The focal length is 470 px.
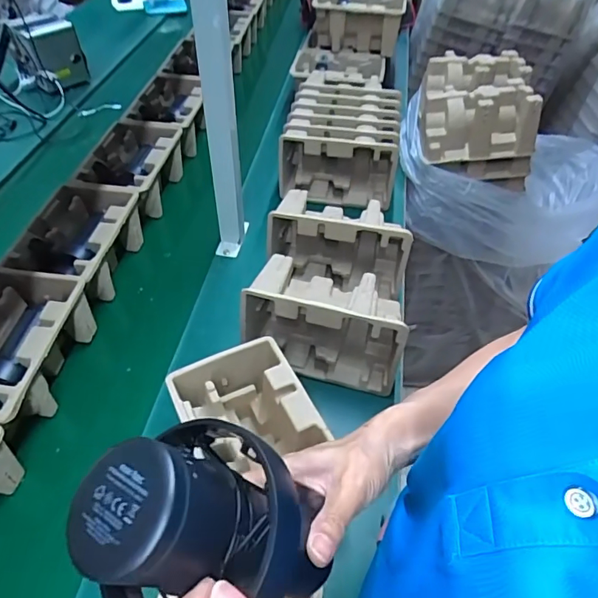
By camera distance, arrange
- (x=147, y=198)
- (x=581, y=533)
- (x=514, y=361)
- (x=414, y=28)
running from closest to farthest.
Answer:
(x=581, y=533), (x=514, y=361), (x=147, y=198), (x=414, y=28)

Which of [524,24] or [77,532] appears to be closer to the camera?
[77,532]

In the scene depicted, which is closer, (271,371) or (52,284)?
(271,371)

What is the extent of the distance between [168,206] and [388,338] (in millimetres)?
553

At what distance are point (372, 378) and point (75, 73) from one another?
1.14 meters

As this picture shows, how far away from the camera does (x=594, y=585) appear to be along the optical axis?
16.0 cm

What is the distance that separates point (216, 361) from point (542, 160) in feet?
3.69

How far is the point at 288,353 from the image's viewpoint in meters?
0.71

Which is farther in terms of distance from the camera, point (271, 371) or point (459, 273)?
point (459, 273)

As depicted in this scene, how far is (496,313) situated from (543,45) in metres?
0.88

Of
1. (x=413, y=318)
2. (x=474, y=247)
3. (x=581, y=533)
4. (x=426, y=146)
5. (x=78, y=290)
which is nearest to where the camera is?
(x=581, y=533)

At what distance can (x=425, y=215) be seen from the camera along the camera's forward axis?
1045 millimetres

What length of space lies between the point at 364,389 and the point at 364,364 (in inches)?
1.43

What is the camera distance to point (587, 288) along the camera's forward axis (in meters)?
0.24

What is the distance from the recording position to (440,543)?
8.76 inches

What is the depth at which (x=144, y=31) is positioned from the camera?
1564mm

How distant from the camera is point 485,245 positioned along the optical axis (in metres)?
1.08

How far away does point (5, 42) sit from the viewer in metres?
1.13

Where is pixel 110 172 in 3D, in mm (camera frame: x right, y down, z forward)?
(-350, -235, 880)

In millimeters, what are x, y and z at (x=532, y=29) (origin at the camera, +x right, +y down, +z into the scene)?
(696, -804, 1411)

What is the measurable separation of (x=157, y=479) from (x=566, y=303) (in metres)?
0.22

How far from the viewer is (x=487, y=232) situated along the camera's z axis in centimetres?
105.1

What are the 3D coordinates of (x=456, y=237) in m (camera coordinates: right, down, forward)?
(0.355, -0.138, 1.065)
